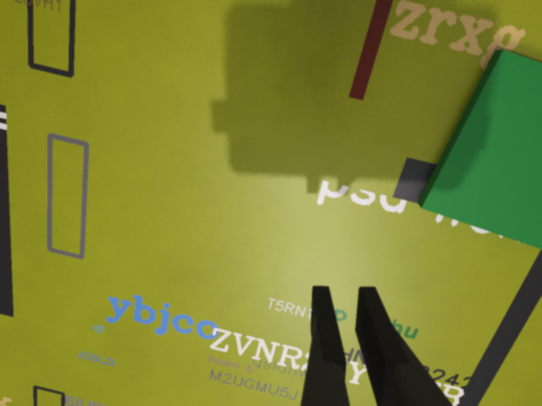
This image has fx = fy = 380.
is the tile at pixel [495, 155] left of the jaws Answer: No.
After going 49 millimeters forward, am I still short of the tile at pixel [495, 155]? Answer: Yes.
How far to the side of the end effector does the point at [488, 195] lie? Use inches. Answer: 3.0 right
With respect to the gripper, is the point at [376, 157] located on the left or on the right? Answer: right
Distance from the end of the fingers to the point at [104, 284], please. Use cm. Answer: 16.0
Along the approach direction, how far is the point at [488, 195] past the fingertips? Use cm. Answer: 6.7
